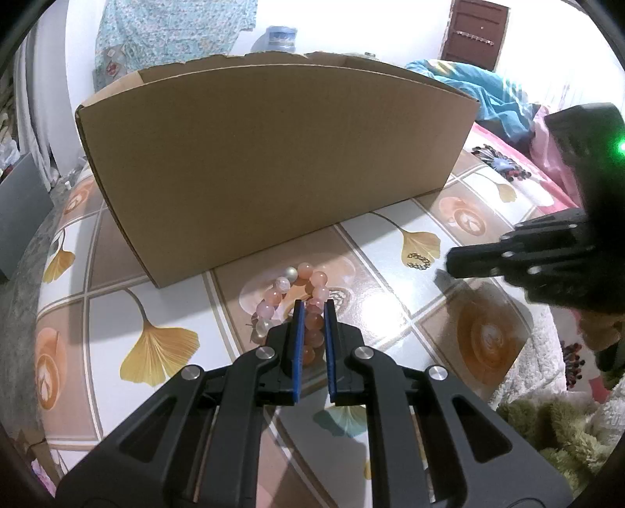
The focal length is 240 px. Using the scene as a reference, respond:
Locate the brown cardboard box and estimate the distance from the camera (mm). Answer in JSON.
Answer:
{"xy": [274, 156], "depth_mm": 105}

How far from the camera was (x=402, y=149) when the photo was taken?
15.1 centimetres

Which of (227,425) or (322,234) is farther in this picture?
(322,234)

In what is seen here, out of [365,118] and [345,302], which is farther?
[345,302]

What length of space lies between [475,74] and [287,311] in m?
0.956

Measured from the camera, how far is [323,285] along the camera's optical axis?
0.140 metres

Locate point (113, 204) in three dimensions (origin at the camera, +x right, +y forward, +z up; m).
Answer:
(-0.086, 0.074, 0.019)

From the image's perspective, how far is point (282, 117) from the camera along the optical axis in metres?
0.091

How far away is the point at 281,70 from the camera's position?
0.074 meters

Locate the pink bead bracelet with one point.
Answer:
(291,291)

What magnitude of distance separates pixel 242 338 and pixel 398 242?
12.9 cm

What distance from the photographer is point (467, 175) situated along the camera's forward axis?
10.10 inches

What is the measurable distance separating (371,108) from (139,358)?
18.3cm

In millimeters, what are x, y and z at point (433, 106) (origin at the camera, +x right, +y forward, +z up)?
(83, 130, 99)

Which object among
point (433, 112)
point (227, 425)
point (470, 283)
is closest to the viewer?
point (227, 425)

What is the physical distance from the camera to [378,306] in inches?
5.43

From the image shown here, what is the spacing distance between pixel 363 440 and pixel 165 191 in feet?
0.475

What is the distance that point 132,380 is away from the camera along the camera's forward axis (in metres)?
0.084

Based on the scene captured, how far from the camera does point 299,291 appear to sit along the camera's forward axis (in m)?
0.138
